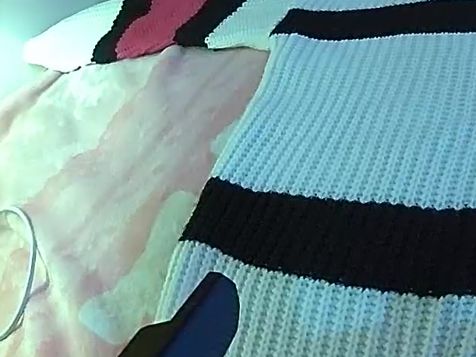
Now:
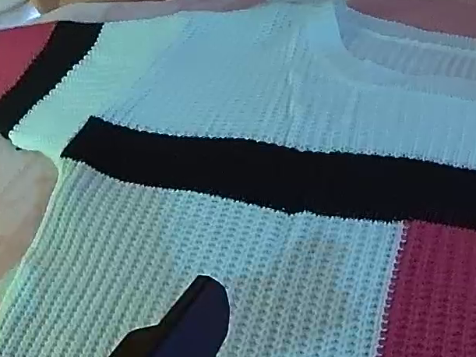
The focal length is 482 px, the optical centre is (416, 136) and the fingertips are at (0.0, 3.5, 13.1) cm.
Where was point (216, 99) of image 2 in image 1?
out of view
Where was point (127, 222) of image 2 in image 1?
[350, 61]
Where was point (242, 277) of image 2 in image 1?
[467, 76]
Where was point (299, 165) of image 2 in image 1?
out of view
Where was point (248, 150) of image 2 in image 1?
[445, 4]
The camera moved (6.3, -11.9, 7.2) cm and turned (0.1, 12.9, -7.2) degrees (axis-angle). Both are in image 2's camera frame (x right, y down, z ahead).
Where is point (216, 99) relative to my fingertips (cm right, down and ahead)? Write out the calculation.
Same point in image 1: out of view, so can't triangulate
Estimated depth ~ 34.2 cm
Right of the camera ~ -15.2 cm
Down from the camera ~ -2.8 cm
From the fingertips = (right, down, depth) - fingertips = (-15.2, -2.8, 34.2) - (0.0, 3.5, 13.1) = (-15.2, -6.3, 21.1) cm
Between the fingers? no
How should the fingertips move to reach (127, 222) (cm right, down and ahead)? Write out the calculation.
Same point in image 1: (350, 61)
Lens distortion: too large to triangulate
Estimated depth ~ 26.0 cm
Right of the camera ~ -18.2 cm
Down from the camera ~ 5.4 cm
From the fingertips = (right, down, depth) - fingertips = (-18.2, 5.4, 26.0) - (0.0, 3.5, 13.1) = (-18.2, 1.9, 12.9) cm
Between the fingers? no
